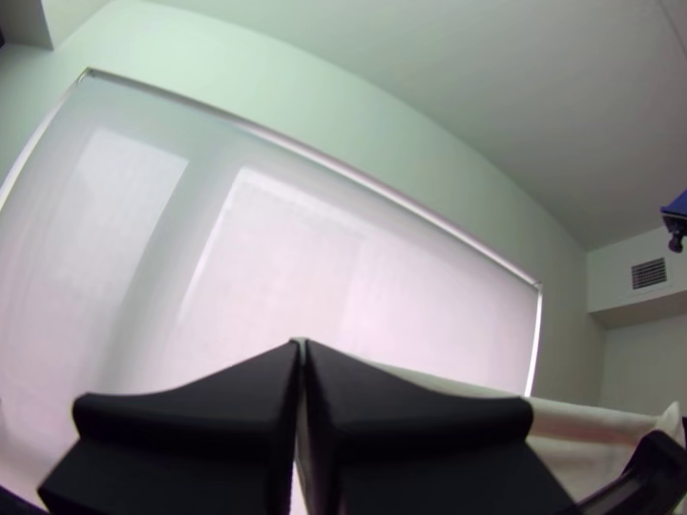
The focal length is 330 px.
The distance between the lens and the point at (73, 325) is 56.7 centimeters.
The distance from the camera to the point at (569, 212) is 128.9 centimeters.
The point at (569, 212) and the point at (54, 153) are 199.6 centimeters apart.
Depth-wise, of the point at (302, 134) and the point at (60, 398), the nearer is the point at (60, 398).
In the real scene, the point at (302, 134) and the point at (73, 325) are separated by 82.6 centimeters, point to point.
